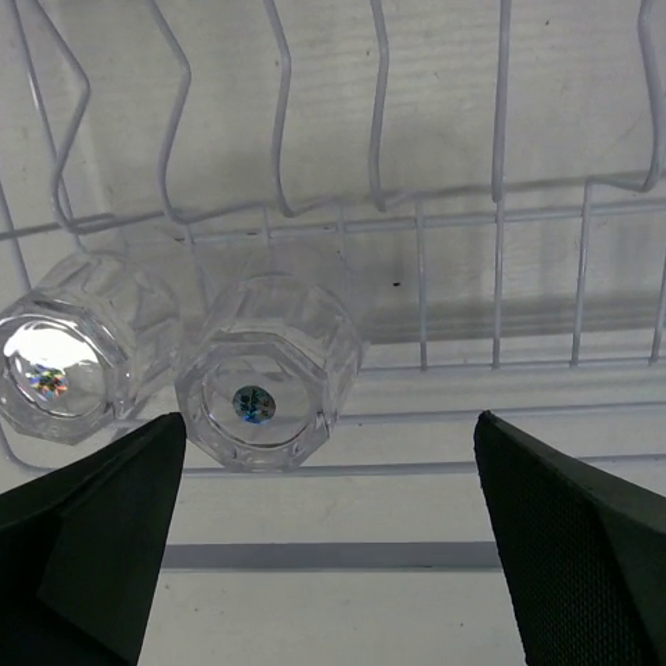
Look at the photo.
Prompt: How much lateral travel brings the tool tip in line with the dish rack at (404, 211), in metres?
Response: 0.032 metres right, more or less.

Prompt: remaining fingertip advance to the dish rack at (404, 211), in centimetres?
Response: 10.5 centimetres along the approach axis.

